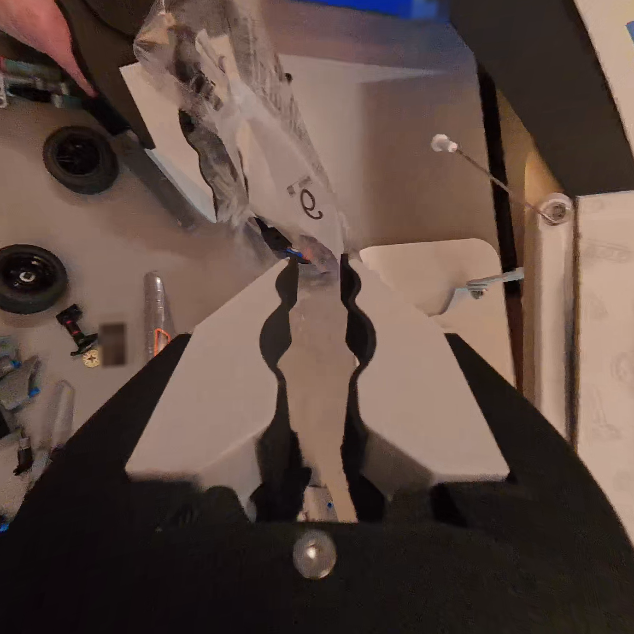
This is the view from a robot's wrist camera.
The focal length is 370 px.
What's the distance to the point at (487, 288) from the camera position? Answer in a sentence.
=> In camera coordinates, the point at (487, 288) has a depth of 344mm.
Out of the point at (28, 153) and the point at (295, 66), which one is the farther away? Answer in a sentence.
=> Of the point at (28, 153) and the point at (295, 66), the camera is farther from the point at (295, 66).
How far is the point at (35, 394) from me, looking through this camera? Answer in a sentence.
=> The scene depth at the point at (35, 394) is 266mm.
How far away from the viewer does the point at (430, 217) sit? Answer in a sentence.
=> Measured from the camera, the point at (430, 217) is 361mm away.
How long would a straight line from the point at (487, 288) to the point at (28, 153) be? Answer in a sentence.
=> As the crow flies, the point at (487, 288) to the point at (28, 153) is 390mm.
Which is the more faraway one, the point at (434, 144) or the point at (368, 302)? Answer in a sentence.
=> Of the two, the point at (434, 144) and the point at (368, 302), the farther is the point at (434, 144).
Please estimate how far the point at (368, 302) lies from the point at (434, 144). Answer in a sentence.
=> The point at (434, 144) lies at a distance from the point at (368, 302) of about 171mm.
